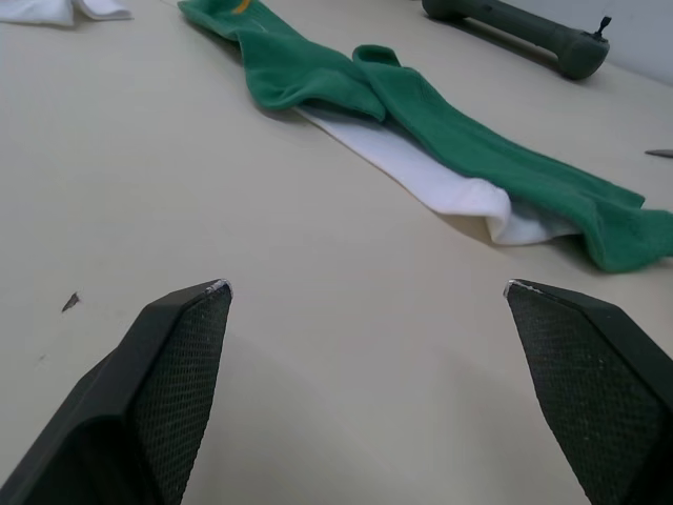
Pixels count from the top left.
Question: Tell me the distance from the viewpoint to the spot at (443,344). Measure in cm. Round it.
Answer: 14

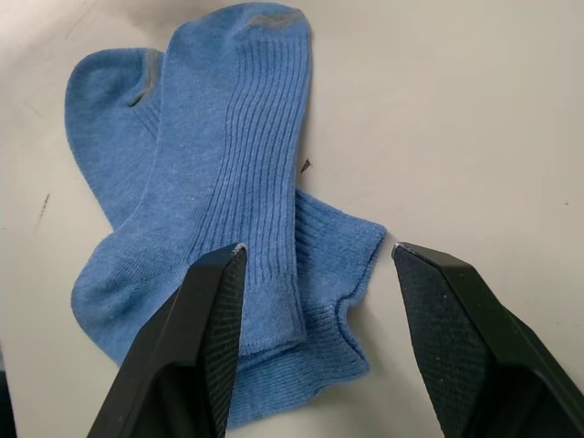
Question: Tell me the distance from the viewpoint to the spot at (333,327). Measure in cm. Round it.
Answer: 12

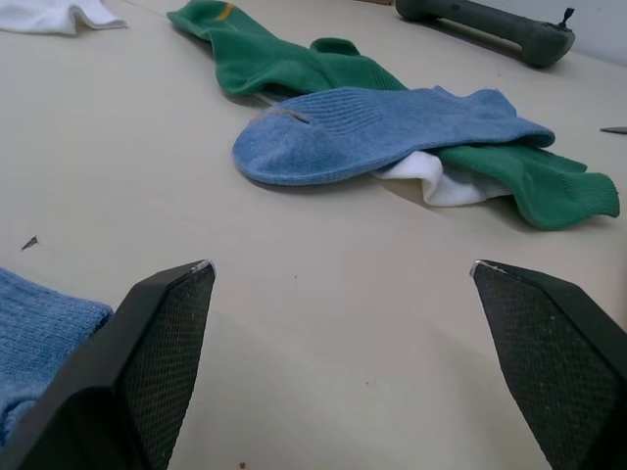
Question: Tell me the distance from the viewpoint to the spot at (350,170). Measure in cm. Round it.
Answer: 18

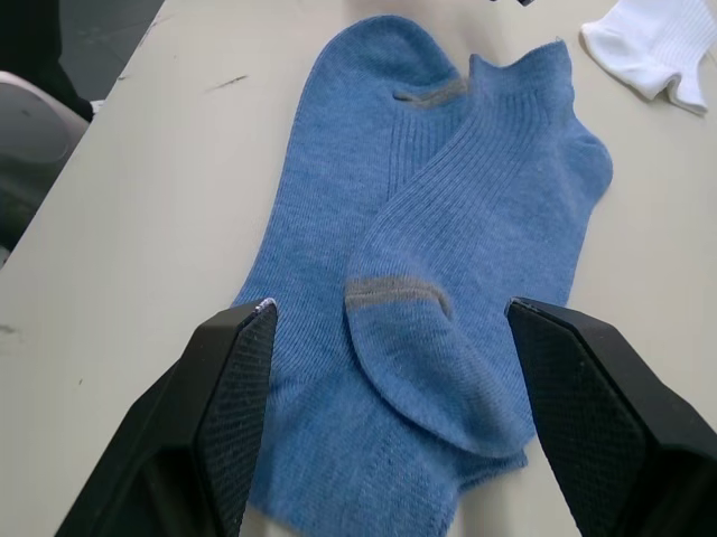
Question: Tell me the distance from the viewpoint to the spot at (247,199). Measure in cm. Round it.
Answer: 16

